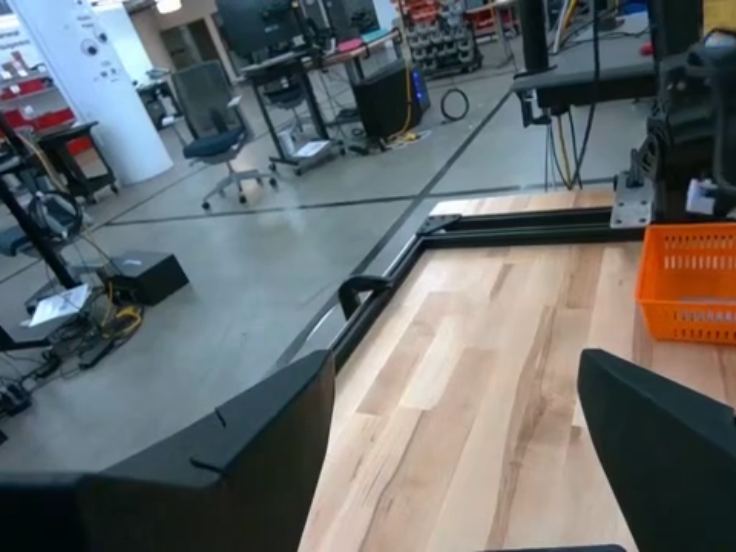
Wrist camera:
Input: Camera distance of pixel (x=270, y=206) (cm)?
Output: 442.2cm.
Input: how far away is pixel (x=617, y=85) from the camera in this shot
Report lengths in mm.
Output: 897mm.
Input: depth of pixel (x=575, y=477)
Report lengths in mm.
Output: 376mm.
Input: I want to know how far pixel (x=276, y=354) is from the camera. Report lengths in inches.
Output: 93.5in.
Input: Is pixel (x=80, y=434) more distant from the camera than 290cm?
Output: No.
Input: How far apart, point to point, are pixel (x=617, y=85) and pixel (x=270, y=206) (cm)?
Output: 376.7cm.
